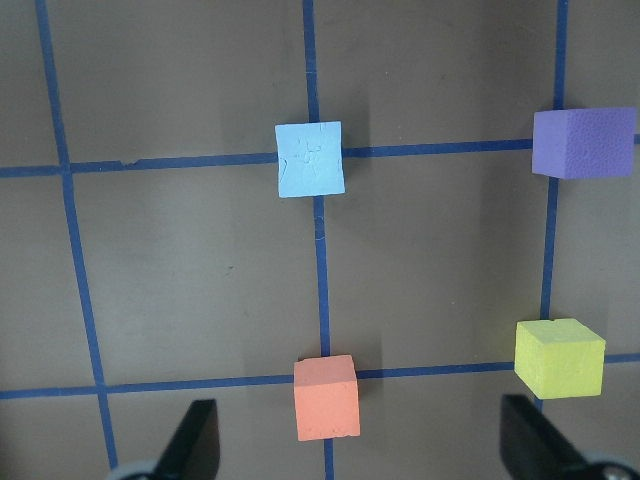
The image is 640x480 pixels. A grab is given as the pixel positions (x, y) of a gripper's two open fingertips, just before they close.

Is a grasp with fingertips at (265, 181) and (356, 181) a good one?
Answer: Yes

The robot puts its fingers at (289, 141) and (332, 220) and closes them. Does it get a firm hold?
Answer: No

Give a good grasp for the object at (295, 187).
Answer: [[267, 160], [351, 156]]

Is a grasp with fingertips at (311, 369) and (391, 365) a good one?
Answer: No

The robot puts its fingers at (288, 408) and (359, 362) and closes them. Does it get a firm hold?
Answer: Yes

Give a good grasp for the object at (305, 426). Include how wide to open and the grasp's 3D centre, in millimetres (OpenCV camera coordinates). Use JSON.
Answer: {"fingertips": [[286, 398], [365, 391]], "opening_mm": 82, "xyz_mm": [0, 163, 476]}

